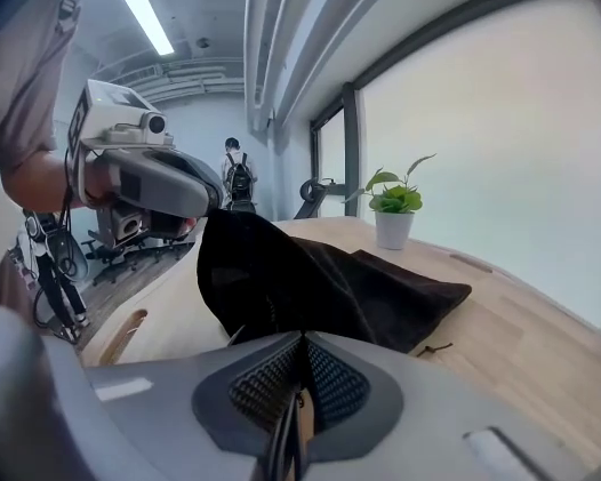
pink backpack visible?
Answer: No.
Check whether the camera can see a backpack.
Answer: Yes.
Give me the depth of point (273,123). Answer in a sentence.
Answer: It's roughly 244.3 centimeters from the lens.
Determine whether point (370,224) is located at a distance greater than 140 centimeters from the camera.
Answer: No.
